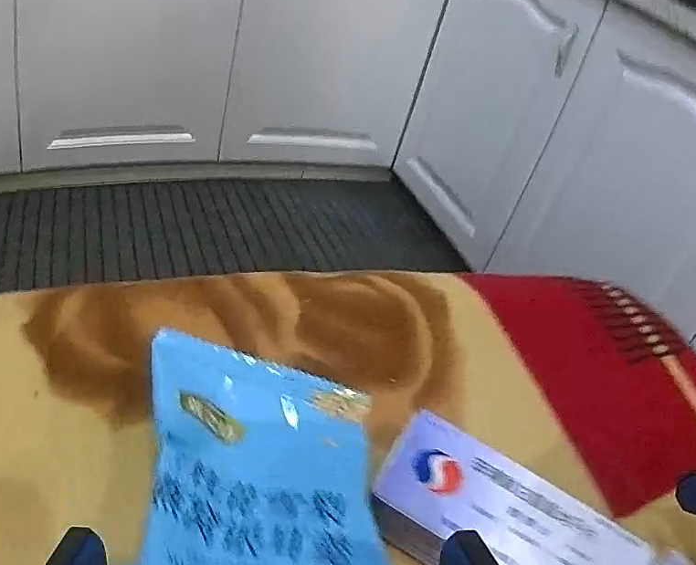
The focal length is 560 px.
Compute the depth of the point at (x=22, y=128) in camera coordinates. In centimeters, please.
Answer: I'd estimate 104.0 cm.
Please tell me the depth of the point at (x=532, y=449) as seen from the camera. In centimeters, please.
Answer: Somewhere near 22.6 cm.
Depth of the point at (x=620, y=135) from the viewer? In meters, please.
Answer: Somewhere near 0.842 m.
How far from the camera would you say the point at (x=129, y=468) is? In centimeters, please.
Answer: About 16.9 cm from the camera.
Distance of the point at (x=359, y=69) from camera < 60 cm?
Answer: no
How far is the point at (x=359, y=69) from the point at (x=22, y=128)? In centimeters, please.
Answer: Roughly 76.5 cm in a straight line.
